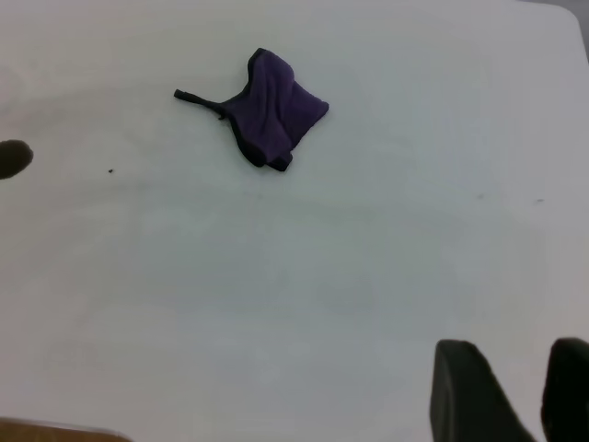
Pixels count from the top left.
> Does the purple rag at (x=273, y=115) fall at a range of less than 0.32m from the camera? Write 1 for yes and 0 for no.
0
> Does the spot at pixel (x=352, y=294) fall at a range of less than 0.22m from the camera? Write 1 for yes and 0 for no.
0
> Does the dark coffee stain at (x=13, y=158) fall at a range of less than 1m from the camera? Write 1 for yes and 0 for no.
1
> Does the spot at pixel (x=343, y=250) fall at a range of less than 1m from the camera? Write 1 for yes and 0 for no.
1
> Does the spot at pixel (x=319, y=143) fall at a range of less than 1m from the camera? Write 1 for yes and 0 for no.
1
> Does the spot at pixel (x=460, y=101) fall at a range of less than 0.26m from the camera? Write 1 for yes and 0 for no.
0
